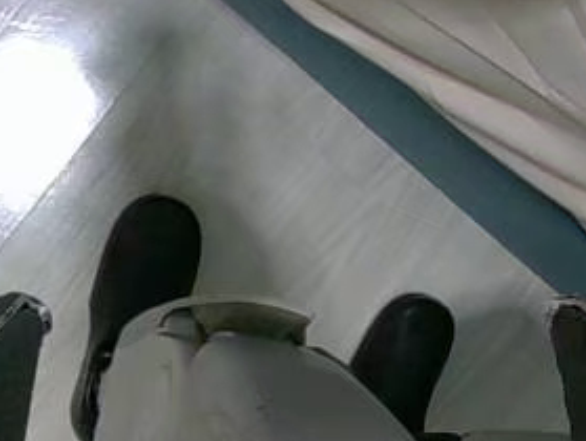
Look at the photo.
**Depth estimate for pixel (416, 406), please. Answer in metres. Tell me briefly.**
Relative to the camera, pixel (416, 406) sits at a depth of 0.639 metres.

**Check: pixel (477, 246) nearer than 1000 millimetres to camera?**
Yep

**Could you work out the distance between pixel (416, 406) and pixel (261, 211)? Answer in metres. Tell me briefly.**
The segment joining pixel (416, 406) and pixel (261, 211) has a length of 0.185 metres.

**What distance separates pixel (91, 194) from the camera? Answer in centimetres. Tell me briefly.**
Relative to the camera, pixel (91, 194) sits at a depth of 60.2 centimetres.

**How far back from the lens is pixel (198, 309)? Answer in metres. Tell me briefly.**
In camera coordinates, pixel (198, 309) has a depth of 0.405 metres.

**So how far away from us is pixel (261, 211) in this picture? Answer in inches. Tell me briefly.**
From where the picture was taken, pixel (261, 211) is about 24.5 inches away.

